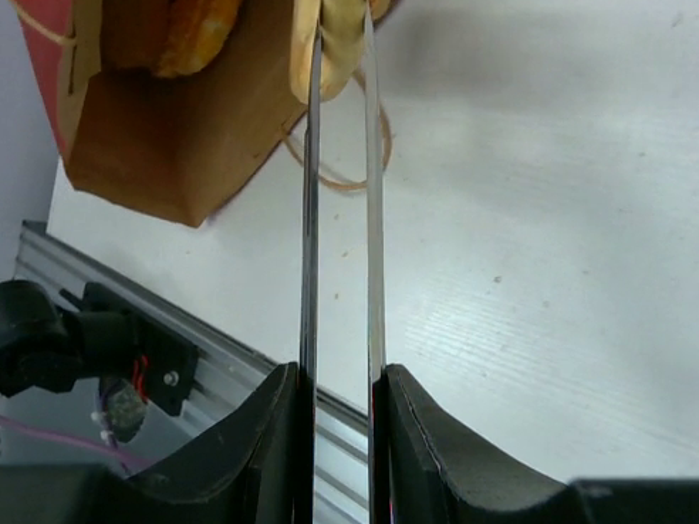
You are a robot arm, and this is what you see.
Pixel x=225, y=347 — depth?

Close to 47.6 cm.

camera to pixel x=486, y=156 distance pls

34.2 cm, roughly.

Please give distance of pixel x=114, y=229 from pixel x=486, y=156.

It comes to 42.3 cm.

